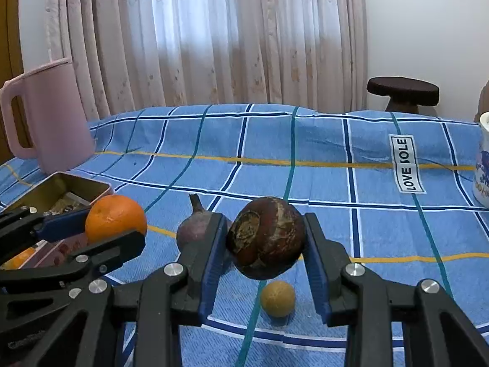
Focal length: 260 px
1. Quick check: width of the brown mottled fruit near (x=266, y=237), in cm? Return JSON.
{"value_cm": 3.6}
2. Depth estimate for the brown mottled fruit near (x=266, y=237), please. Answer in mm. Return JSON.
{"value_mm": 98}
